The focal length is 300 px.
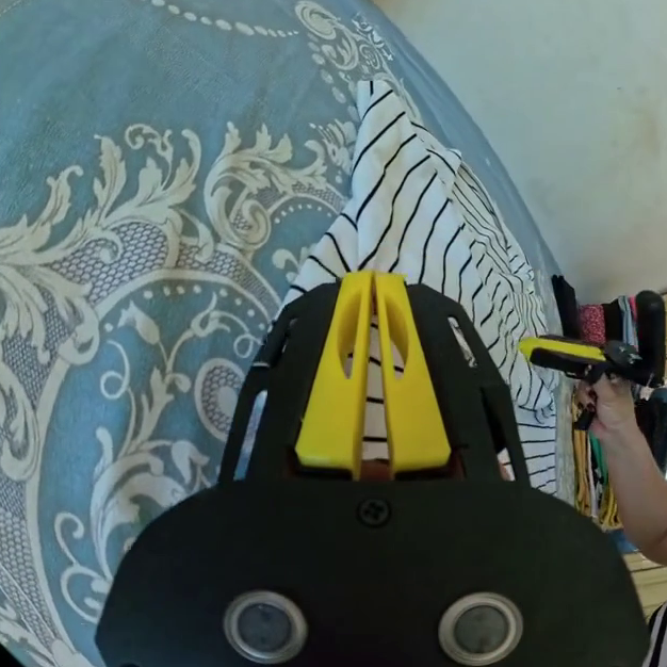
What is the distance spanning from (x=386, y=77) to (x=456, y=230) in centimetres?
26.6

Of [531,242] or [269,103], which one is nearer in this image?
[269,103]

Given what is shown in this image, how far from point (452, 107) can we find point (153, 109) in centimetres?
62.6

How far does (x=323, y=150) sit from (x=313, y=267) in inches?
4.26

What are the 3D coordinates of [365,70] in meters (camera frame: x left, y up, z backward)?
(-0.032, 0.335, -0.286)

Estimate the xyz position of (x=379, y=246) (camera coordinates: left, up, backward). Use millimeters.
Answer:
(-34, 65, -215)

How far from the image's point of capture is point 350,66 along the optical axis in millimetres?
263

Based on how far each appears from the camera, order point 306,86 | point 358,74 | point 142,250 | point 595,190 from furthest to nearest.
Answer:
point 595,190
point 358,74
point 306,86
point 142,250

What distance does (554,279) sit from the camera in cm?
85.9

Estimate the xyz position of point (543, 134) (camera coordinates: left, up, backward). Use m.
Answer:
(-0.590, 0.545, -0.576)

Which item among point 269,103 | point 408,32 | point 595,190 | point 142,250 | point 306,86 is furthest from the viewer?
point 595,190

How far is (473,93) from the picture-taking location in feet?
1.746

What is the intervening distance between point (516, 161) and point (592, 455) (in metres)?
0.902

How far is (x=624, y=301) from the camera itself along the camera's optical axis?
0.958 metres

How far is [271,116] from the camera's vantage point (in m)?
0.178

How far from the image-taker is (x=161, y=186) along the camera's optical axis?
0.125m

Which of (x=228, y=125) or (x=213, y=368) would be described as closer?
(x=213, y=368)

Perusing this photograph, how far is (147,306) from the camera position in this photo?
115 mm

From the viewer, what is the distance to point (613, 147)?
51.6 cm

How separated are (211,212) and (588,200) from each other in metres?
1.191

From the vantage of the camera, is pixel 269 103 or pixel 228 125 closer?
pixel 228 125

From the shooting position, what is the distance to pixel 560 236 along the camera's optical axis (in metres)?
0.917

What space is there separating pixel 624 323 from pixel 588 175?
2.453 feet
